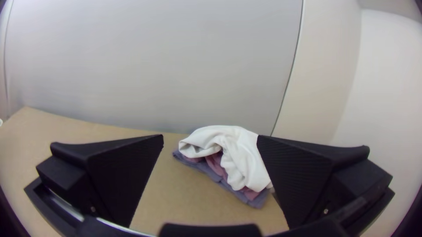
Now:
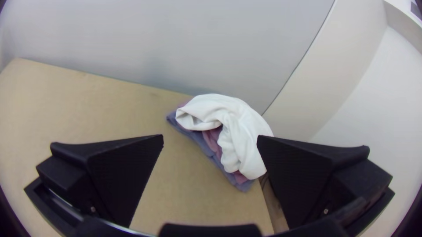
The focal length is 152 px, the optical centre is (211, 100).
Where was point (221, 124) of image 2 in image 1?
[221, 148]
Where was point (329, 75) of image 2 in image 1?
[322, 83]
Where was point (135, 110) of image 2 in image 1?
hidden
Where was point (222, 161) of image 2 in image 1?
[229, 181]
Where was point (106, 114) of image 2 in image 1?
hidden
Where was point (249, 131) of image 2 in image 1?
[248, 148]
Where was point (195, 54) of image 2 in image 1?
[191, 96]
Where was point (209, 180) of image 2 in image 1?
[221, 202]
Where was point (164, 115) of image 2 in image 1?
[171, 153]
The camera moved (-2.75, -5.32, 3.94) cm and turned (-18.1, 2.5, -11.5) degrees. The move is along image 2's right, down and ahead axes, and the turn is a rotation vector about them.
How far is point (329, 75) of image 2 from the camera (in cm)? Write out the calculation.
Match in image 1: (322, 83)
Lens distortion: too large to triangulate
Estimated depth: about 75.0 cm
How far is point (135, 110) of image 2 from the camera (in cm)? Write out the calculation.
Match in image 1: hidden, so can't triangulate
Estimated depth: about 40.3 cm
